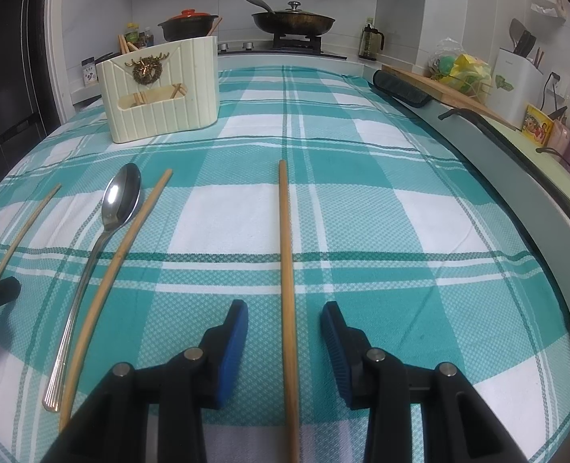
Relative to the camera, pixel x=311, y=223 sits at a depth of seventeen centimetres.
Out of the dark mat seen at x=401, y=88 and pixel x=242, y=177, the one further from the camera is the dark mat seen at x=401, y=88.
The nearer to the camera, of the holder seen at x=159, y=92 and the spoon seen at x=119, y=201, is the spoon.
The real-world distance between the teal plaid cloth seen at x=368, y=221 and the dark mat seen at x=401, y=88 is approximately forty-one centimetres.
The estimated depth of the teal plaid cloth seen at x=368, y=221 from the camera is seventeen centimetres.
